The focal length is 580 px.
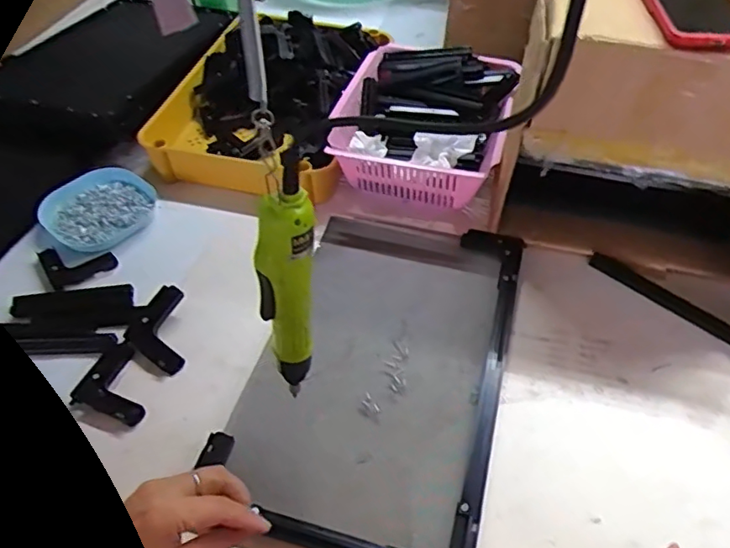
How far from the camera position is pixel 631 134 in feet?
1.904

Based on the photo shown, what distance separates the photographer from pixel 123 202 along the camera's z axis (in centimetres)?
76.0

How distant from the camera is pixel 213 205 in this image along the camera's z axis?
2.498 ft

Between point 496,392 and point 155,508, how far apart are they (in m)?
0.336

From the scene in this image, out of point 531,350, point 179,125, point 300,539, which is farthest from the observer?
point 179,125

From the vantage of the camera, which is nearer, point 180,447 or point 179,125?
point 180,447

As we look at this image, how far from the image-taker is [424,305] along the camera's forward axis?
64.1 centimetres

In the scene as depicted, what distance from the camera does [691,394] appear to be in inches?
23.13

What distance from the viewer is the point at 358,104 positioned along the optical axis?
2.654 ft

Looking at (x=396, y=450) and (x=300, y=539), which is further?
(x=396, y=450)

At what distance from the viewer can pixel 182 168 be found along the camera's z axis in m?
0.780

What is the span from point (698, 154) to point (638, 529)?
1.193 feet

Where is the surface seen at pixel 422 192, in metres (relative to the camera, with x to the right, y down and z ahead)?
(0.073, -0.103, 0.739)

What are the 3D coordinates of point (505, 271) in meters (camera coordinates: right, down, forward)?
(0.164, -0.003, 0.678)

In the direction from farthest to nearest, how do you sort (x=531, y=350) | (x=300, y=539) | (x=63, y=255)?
(x=63, y=255), (x=531, y=350), (x=300, y=539)

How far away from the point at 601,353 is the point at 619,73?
283mm

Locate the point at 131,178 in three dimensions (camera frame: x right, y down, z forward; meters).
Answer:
(-0.312, -0.127, 0.774)

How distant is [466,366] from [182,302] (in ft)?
1.041

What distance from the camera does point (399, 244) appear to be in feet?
2.386

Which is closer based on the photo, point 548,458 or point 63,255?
point 548,458

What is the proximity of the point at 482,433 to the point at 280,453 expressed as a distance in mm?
193

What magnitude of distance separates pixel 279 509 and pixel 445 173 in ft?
1.340

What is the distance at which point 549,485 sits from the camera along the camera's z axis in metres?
0.528
